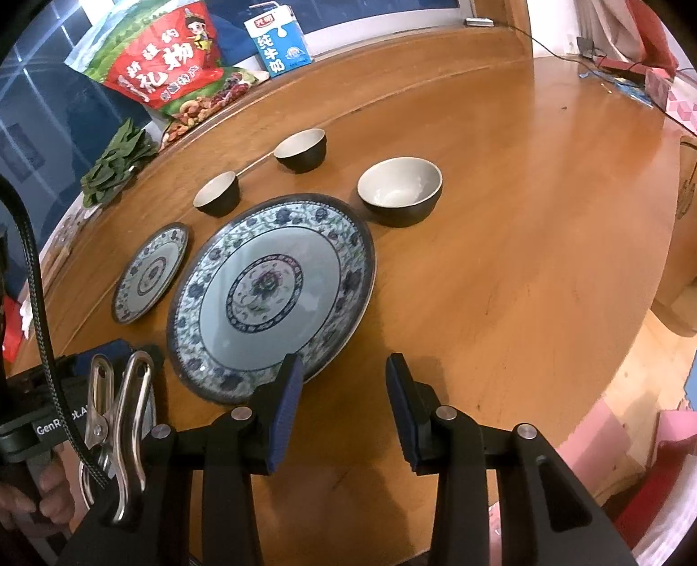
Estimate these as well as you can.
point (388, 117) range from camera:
0.316 m
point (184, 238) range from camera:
0.279 m
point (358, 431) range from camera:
0.132 m
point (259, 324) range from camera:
0.182 m
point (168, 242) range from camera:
0.303 m
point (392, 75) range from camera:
0.339 m
